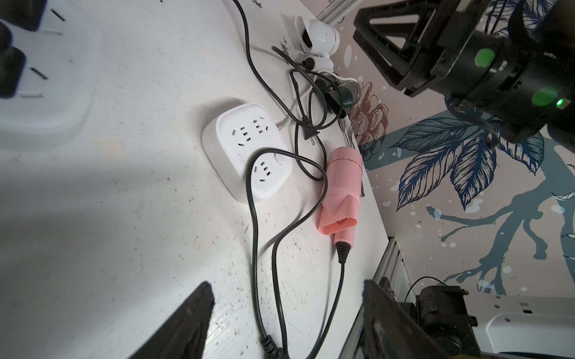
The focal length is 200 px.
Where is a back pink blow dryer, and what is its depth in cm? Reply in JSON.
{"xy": [340, 205], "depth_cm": 31.1}
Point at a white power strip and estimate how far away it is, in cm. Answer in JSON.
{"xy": [242, 131], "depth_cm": 21.5}
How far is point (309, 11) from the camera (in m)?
0.619
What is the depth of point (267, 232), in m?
0.245
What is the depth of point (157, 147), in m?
0.173
